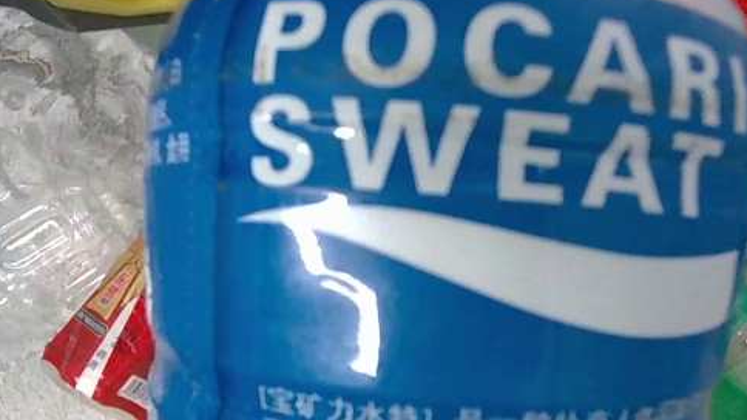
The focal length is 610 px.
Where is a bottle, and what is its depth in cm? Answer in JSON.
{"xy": [452, 289], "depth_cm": 4.7}
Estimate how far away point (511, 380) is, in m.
0.047
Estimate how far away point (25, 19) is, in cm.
45.7
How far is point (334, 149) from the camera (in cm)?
4.7
